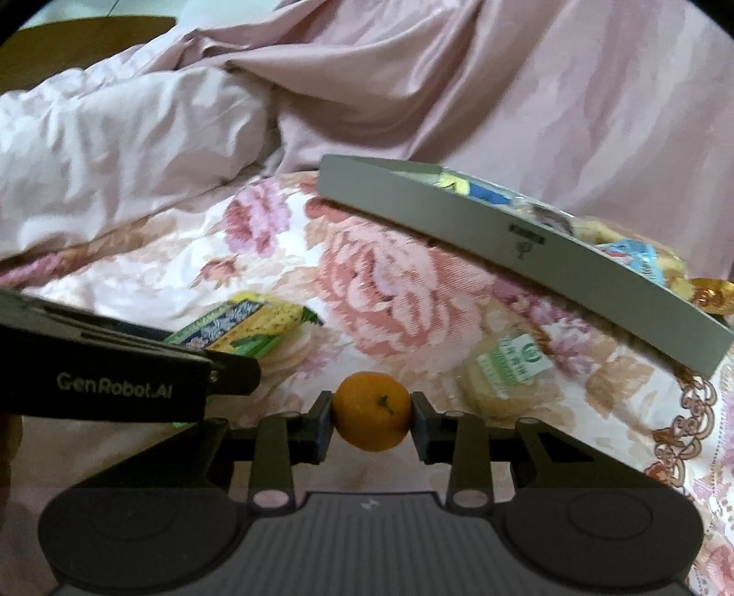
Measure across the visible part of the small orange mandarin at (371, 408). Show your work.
Actual span ~ 3.1 cm
Edge pixels: (371, 372), (371, 452)
Span in the image = 452 - 372 = 80 px
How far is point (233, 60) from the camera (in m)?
0.284
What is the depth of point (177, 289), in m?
0.249
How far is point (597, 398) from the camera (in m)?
0.191
